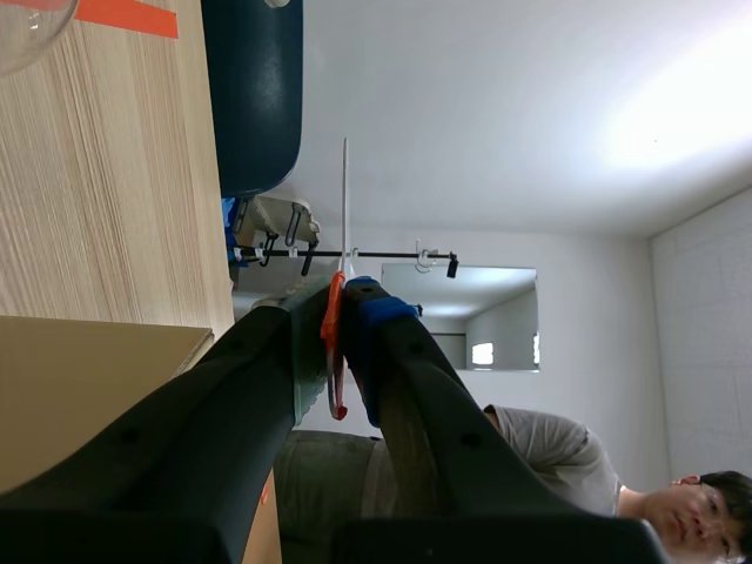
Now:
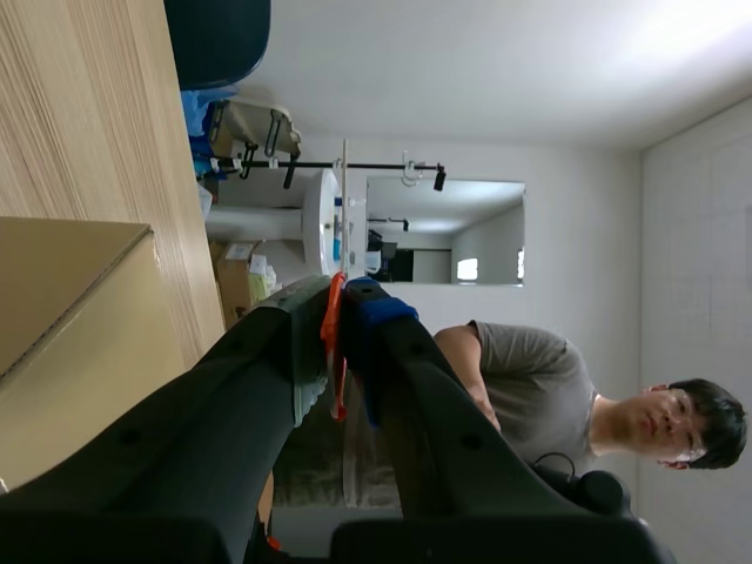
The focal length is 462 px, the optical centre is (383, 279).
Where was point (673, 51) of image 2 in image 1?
[668, 149]
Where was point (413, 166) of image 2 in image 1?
[426, 254]
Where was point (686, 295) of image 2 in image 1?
[709, 381]
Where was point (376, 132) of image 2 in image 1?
[391, 222]
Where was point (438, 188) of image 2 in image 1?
[451, 275]
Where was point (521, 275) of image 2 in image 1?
[537, 360]
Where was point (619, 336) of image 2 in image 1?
[643, 425]
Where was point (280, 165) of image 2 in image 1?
[299, 254]
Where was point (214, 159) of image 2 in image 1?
[237, 248]
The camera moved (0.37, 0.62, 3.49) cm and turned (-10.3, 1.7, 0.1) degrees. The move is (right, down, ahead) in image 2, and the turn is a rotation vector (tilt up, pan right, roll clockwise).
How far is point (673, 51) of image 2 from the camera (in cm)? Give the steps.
In image 1: (668, 149)
Lens distortion: small
With the camera's turn undone = (668, 149) rotated by (10.3, -1.7, -0.1) degrees = (668, 56)
Shift in x = 668 - 673 = -5 px, too small to triangulate
Depth by eye: about 150.0 cm
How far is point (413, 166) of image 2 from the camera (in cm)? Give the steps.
In image 1: (426, 254)
Lens distortion: small
With the camera's turn undone = (426, 254) rotated by (10.3, -1.7, -0.1) degrees = (413, 169)
Shift in y = 169 - 166 = 3 px, too small to triangulate
Depth by eye: about 180.1 cm
